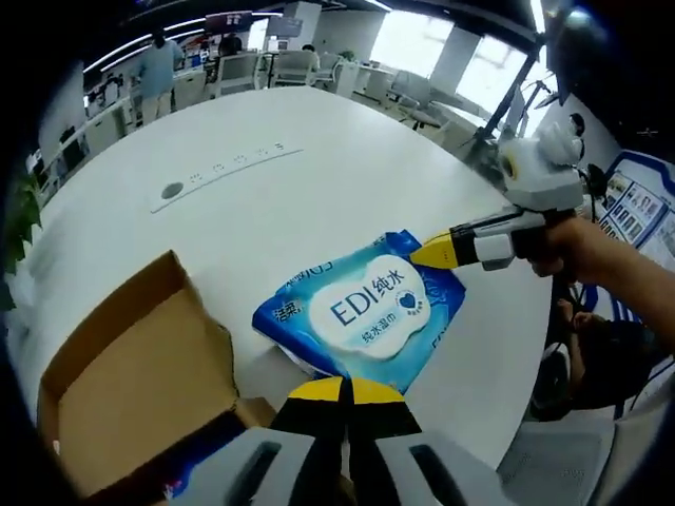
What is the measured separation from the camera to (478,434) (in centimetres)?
16.9

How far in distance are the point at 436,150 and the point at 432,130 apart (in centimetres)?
223.3

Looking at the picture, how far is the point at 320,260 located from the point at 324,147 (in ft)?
0.91

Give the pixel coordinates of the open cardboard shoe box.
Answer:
(127, 380)

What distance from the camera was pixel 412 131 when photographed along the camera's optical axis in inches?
23.27

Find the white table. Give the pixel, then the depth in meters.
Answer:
[316,148], 0.379 meters

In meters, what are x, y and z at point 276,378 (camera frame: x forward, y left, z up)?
(0.170, 0.061, -0.089)

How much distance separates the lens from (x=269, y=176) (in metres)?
0.30

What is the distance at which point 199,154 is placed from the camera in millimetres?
309

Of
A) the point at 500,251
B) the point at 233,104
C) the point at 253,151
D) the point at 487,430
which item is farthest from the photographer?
the point at 233,104

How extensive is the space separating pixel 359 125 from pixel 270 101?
0.32 meters

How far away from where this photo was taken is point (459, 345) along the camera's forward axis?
0.23 metres

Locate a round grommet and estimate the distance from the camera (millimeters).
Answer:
(172, 191), 250 millimeters

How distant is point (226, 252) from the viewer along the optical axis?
221 millimetres

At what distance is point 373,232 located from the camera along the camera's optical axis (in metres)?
0.28

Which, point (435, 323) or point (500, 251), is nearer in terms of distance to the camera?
point (500, 251)

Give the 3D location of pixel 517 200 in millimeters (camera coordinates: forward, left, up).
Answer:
(158, -162, 71)

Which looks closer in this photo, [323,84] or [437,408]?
[437,408]

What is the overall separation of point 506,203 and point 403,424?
654 mm

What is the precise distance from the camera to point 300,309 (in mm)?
151
